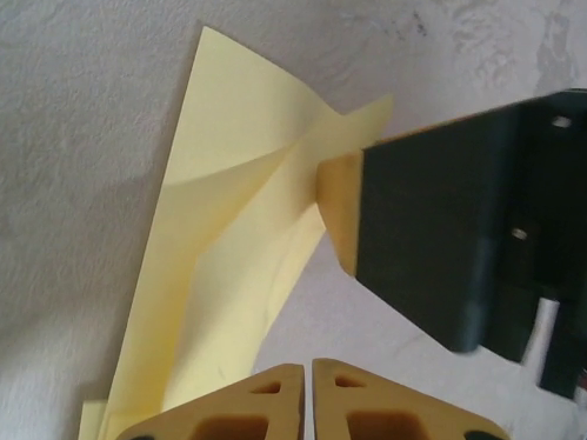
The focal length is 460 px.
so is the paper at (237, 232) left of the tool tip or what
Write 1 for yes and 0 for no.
1
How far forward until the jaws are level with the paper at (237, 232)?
About 52 mm.
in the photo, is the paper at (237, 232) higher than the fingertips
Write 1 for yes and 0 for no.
1.
